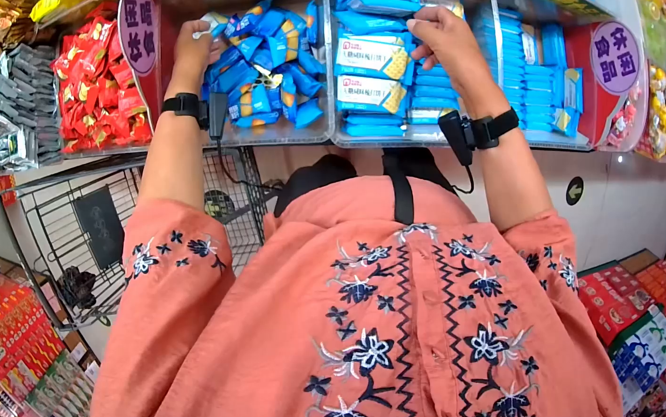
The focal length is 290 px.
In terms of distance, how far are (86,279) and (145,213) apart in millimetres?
815

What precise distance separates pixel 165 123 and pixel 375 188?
0.292m

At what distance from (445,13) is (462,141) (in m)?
0.174

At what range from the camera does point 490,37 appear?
0.444 meters

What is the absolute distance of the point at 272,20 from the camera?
0.451m

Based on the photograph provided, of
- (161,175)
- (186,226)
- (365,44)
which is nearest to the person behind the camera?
(186,226)

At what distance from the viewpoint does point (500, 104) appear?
0.279m

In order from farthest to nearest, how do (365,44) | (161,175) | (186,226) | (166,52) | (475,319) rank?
(166,52) > (365,44) > (161,175) > (186,226) > (475,319)

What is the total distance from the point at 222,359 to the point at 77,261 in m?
0.939

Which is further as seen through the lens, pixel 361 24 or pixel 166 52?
pixel 166 52

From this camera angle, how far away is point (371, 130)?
0.465 metres

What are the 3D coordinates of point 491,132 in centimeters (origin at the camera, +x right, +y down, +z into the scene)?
(18.6, -8.3, 29.4)

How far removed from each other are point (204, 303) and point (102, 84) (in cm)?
42.3

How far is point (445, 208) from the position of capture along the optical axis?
0.356 meters

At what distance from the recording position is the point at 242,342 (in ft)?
0.535

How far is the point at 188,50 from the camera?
0.356 meters

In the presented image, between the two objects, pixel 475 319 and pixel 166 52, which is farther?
pixel 166 52

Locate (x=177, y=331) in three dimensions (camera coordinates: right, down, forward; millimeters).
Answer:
(-108, 91, 173)

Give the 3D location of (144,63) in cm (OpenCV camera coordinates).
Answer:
(-28.9, -22.2, 34.0)

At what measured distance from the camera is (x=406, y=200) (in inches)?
13.77

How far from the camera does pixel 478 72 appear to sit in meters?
0.275

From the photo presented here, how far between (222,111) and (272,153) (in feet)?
3.034

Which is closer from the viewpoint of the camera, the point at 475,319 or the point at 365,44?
the point at 475,319
